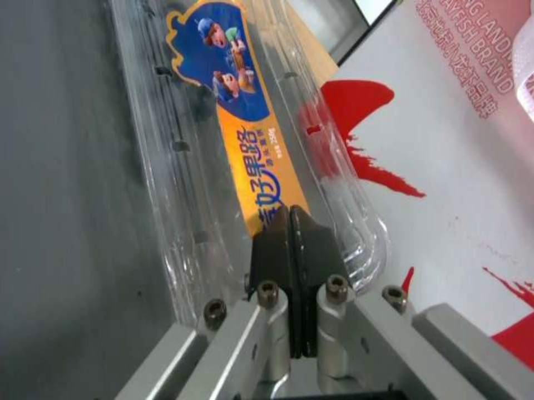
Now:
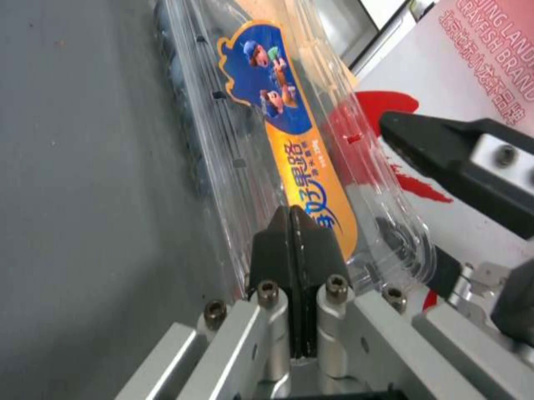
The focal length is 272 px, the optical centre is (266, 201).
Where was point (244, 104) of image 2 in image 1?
[193, 84]
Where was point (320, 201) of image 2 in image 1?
[273, 193]
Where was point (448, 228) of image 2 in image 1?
[420, 223]
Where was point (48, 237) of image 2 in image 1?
out of view
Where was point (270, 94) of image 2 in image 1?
[225, 77]
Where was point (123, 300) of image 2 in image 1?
[32, 299]
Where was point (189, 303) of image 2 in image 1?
[121, 301]
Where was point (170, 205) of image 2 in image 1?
[106, 193]
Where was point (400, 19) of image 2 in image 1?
[390, 14]
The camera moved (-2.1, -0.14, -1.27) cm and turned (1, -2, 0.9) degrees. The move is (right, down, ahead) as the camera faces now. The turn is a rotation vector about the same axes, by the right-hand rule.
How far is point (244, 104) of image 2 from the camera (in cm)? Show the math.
Same point in image 1: (193, 84)
Lens distortion: small, but non-square pixels can throw off triangulation
Estimated depth ≈ 15.9 cm
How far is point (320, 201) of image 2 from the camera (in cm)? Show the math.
Same point in image 1: (273, 193)
Lens distortion: small
With the camera's turn undone = (273, 193) rotated by (-1, 2, -0.9) degrees = (282, 198)
Disparity in x = 282 − 320 = -38 px
Pixels from centre = 282 − 266 = 16 px
Depth = (focal length × move right − pixels from centre × move ahead) ÷ disparity = (272 × (-2.1) − 16 × (-1.27)) ÷ (-38) = (-571.2 − (-20.32)) ÷ (-38) = -550.88 ÷ (-38) = 14.5 cm
